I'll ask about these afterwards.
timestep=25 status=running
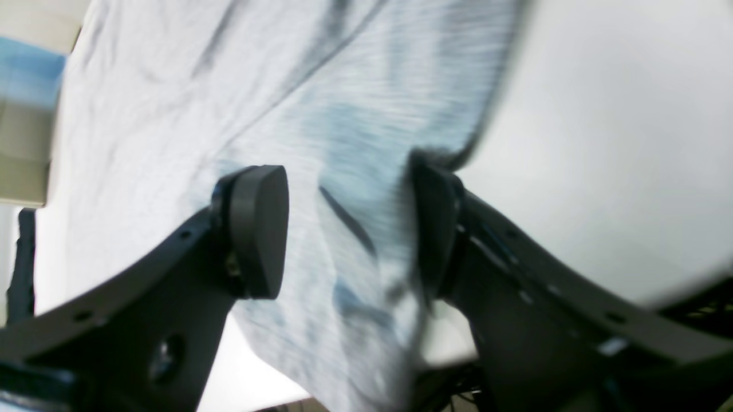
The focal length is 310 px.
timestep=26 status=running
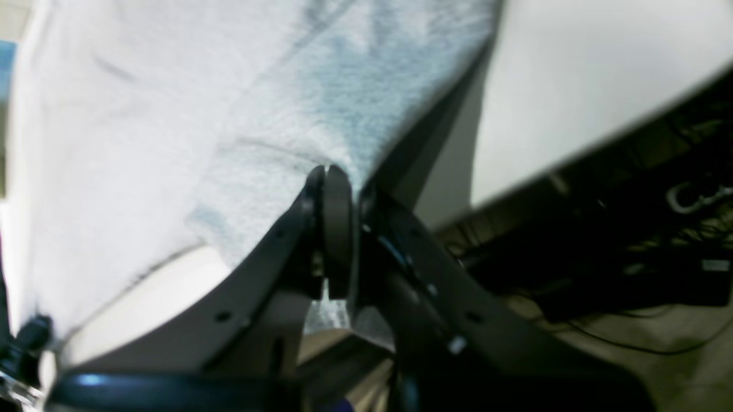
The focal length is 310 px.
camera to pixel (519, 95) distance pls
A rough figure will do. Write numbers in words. one hundred fifteen millimetres
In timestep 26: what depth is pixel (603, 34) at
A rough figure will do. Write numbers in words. one hundred three millimetres
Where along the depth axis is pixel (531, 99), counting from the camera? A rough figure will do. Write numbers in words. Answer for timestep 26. one hundred thirteen millimetres
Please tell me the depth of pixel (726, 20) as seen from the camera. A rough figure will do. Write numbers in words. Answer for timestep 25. seventy-seven millimetres
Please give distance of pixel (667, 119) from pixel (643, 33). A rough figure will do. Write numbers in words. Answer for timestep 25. twenty-six millimetres
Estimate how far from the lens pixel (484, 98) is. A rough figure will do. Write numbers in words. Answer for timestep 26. one hundred sixteen millimetres
